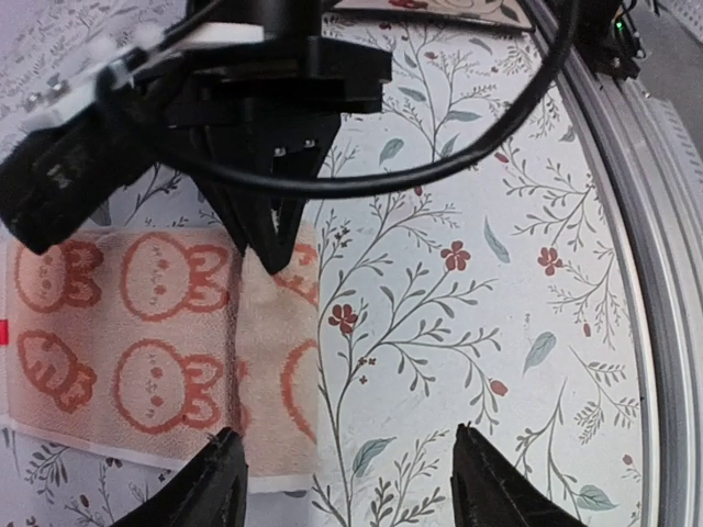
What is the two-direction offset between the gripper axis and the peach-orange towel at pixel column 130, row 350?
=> 4.6 in to the left / 1.2 in down.
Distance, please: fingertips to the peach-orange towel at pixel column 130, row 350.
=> 5.5 in.
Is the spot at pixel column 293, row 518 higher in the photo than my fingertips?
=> No.
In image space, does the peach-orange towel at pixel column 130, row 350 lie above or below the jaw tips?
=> Above.
